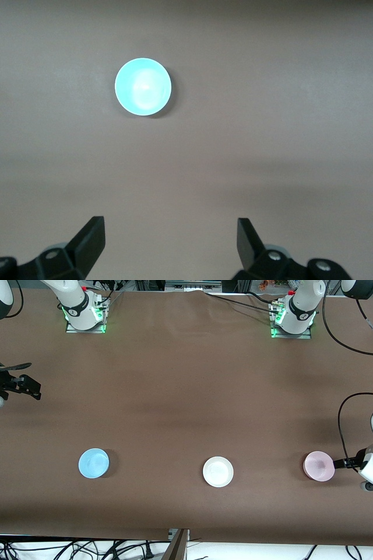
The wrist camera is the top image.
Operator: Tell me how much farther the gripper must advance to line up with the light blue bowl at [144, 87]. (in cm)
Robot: 36.8
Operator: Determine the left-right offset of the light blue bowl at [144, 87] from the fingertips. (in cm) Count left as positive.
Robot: 8.5
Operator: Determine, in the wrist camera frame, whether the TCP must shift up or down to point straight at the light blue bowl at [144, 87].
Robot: up
